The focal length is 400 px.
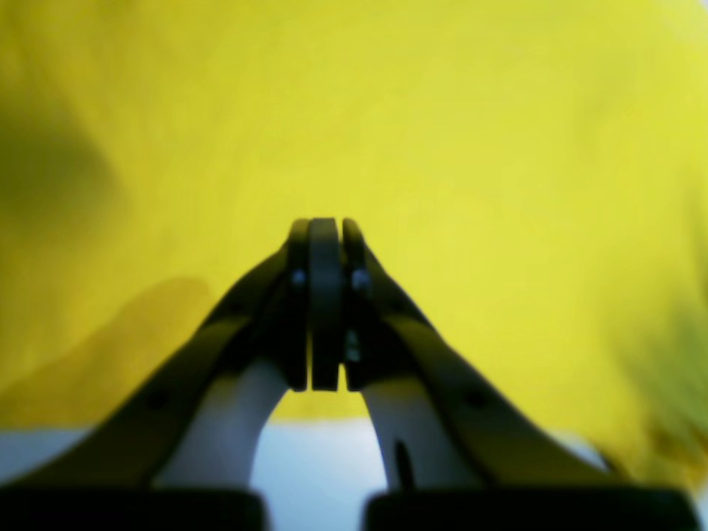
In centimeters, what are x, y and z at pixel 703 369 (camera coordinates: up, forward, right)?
(-7.7, 31.3, 25.7)

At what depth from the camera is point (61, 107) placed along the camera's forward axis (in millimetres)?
150

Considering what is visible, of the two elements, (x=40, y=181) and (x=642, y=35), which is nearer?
(x=40, y=181)

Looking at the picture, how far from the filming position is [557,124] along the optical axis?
10.21 inches

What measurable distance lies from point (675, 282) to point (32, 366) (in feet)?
1.27

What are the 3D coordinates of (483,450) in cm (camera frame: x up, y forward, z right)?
(-2.5, 5.6, 1.7)

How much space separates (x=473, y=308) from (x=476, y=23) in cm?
16.3

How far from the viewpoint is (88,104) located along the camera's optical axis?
154mm

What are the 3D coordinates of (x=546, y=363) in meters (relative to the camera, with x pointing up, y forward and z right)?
(-0.059, 0.250, 0.115)

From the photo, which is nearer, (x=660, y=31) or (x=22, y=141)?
(x=22, y=141)

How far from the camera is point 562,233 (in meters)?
0.26

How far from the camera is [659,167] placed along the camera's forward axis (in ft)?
0.98

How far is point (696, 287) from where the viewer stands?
12.28 inches

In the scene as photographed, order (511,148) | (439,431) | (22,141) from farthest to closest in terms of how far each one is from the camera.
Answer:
(511,148) → (22,141) → (439,431)

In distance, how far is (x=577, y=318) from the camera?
26.1 cm

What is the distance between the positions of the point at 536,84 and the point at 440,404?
251mm

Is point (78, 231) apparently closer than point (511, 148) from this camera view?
Yes

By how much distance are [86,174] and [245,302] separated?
0.381 feet

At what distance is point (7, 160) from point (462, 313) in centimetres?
21.9

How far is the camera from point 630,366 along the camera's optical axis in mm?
280

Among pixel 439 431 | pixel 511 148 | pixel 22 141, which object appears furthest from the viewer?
pixel 511 148

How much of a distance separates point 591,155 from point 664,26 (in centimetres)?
13.1

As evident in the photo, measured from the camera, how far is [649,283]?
0.29 m
